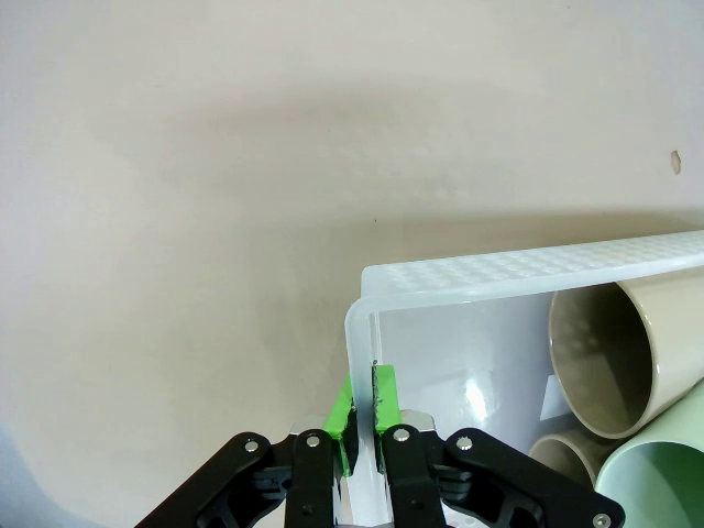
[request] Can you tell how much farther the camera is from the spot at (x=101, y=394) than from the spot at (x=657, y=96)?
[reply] 75 millimeters.
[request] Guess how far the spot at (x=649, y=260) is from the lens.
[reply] I'd say 128 millimeters.
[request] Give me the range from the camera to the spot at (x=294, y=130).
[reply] Somewhere near 196 millimeters.
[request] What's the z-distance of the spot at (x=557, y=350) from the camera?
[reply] I'd estimate 206 millimeters.
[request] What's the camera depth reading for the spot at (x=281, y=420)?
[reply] That's 248 millimeters.
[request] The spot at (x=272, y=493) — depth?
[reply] It's about 94 millimeters away.
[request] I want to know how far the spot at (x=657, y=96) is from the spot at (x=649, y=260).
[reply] They're about 135 millimeters apart.
